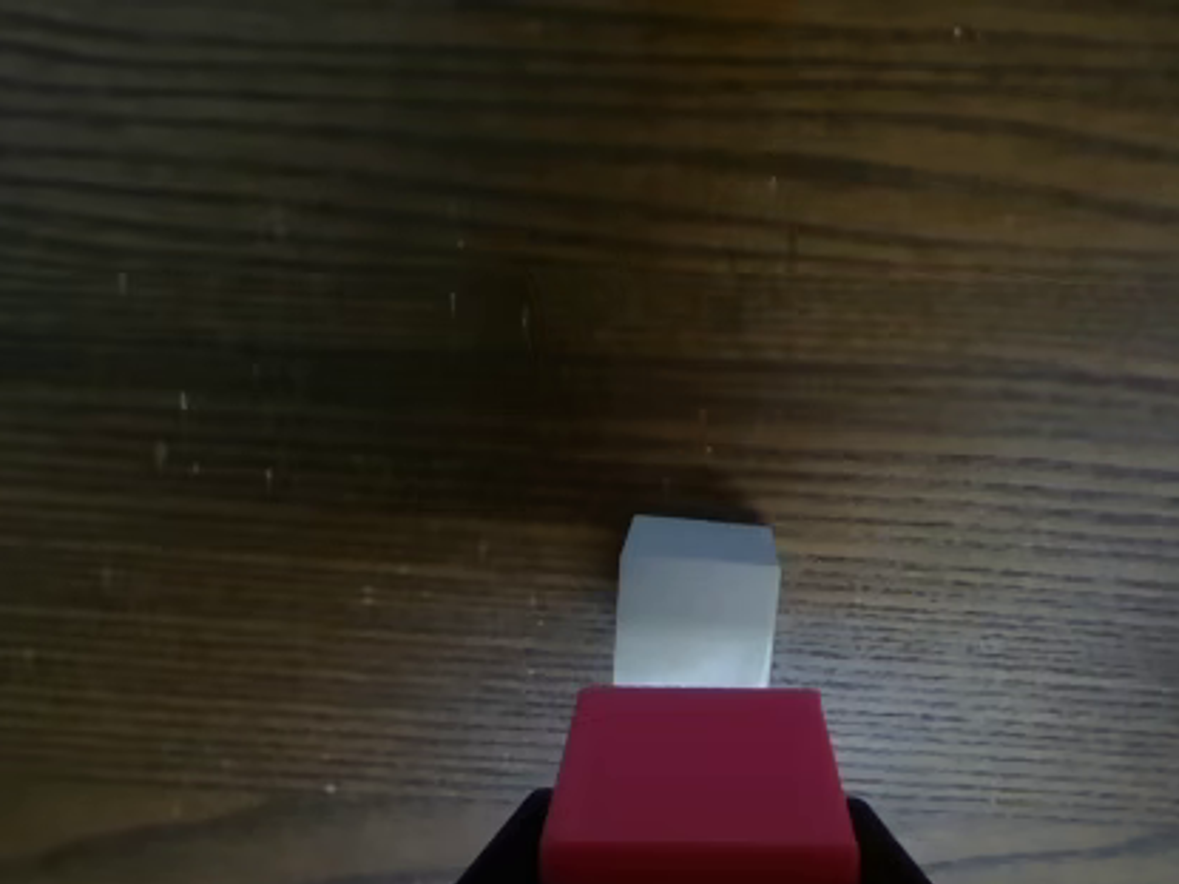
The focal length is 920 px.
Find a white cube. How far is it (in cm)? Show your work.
Position in the image: (697, 567)
Edges: (620, 599), (776, 610)
Size in pixels = sqrt((776 - 620)^2 + (610 - 599)^2) = 156 px
Actual size: about 2.6 cm
Depth = focal length * actual size / size in pixels = 920 * 2.6 / 156 = 15.3 cm
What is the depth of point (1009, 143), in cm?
15.8
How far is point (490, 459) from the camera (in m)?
0.17
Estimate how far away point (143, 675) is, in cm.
18.3
